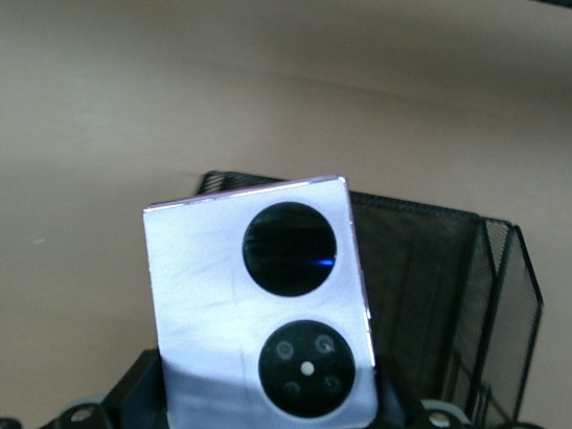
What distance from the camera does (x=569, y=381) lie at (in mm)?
393

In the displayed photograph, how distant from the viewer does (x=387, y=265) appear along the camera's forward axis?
0.382 m

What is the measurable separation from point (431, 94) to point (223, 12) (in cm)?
20.4

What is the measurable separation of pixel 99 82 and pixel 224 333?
32.1 centimetres

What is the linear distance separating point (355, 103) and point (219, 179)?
0.476 ft

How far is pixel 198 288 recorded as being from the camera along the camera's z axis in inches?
5.66

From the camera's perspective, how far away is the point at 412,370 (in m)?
0.393

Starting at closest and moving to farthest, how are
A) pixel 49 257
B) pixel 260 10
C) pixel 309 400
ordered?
pixel 309 400, pixel 260 10, pixel 49 257

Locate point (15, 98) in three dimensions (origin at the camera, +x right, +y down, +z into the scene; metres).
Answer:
(-0.248, -0.106, 0.378)

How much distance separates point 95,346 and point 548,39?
1.703 feet

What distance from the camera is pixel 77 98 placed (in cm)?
37.7

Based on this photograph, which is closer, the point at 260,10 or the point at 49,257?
the point at 260,10

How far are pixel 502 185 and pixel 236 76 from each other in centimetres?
26.9

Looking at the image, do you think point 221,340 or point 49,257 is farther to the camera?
point 49,257

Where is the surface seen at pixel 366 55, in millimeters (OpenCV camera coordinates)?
(74, -145, 368)

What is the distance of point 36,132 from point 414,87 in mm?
352

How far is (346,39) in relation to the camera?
14.46 inches

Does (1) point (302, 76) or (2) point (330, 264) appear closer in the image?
(2) point (330, 264)

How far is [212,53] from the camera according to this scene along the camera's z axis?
1.218 ft

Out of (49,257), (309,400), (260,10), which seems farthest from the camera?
(49,257)

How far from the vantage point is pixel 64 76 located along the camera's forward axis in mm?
376

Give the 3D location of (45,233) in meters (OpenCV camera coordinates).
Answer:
(-0.228, 0.018, 0.389)

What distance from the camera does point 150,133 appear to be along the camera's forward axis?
0.379m
